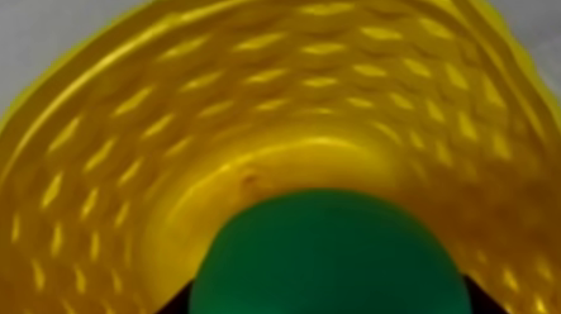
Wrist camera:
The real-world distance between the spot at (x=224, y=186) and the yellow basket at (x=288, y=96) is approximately 2 inches.
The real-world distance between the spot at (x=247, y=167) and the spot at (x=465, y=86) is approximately 4 inches.
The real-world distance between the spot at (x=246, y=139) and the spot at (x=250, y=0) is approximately 3 inches.
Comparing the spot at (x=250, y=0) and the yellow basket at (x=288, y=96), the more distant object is the yellow basket at (x=288, y=96).
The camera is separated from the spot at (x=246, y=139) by 9 inches.
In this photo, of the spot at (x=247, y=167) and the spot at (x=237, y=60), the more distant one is the spot at (x=247, y=167).
